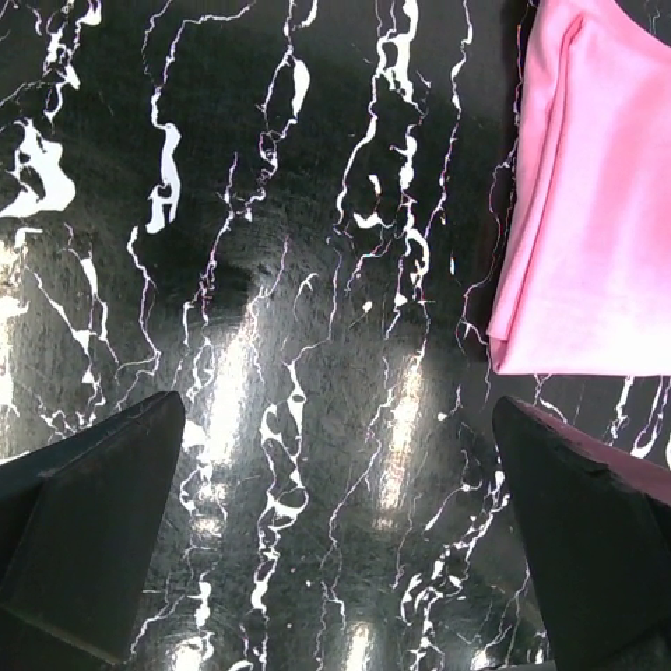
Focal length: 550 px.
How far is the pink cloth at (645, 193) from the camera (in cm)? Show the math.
Physical size: about 20.2 cm
Edges: (621, 374), (666, 46)
Apparent size = sqrt((666 - 621)^2 + (374 - 46)^2) = 331 px
Distance from the camera = focal length * physical size / apparent size = 550 * 20.2 / 331 = 33.6 cm
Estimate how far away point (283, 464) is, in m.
0.315
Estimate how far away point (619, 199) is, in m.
0.328
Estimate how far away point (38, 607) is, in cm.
8.1
